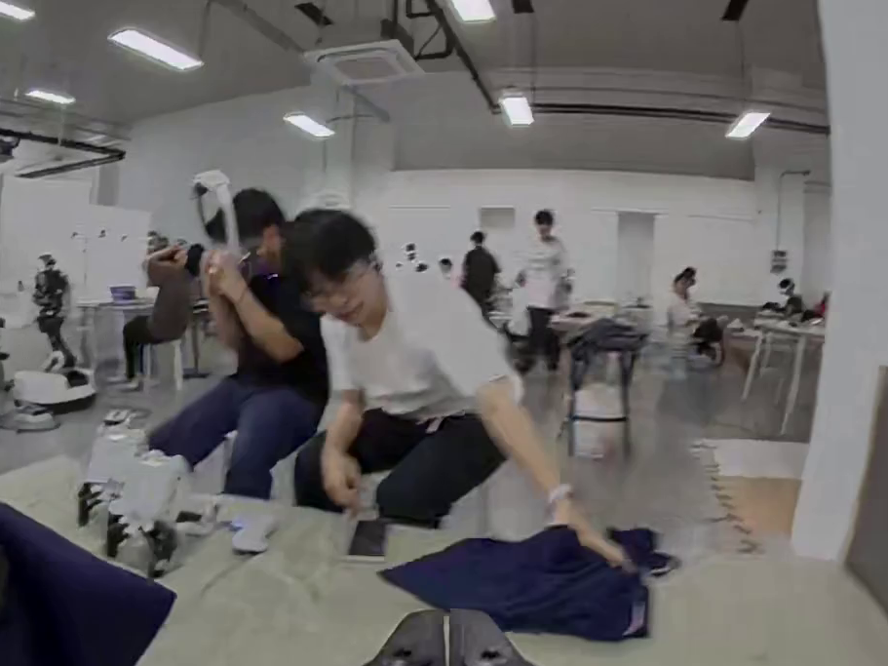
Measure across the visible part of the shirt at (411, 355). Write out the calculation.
True span ≈ 34.8 cm
Edge pixels: (358, 391), (479, 310)
Span in the image = √((479 − 358)² + (391 − 310)²) = 146 px
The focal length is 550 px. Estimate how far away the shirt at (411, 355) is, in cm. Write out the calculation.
Distance from the camera = focal length × true span / span in the image = 550 × 34.8 / 146 = 131.1 cm
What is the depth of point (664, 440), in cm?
347.9
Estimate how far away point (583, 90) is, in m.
8.121
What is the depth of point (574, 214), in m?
8.095
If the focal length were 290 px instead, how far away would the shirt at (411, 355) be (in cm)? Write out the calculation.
Distance from the camera = focal length × true span / span in the image = 290 × 34.8 / 146 = 69.1 cm
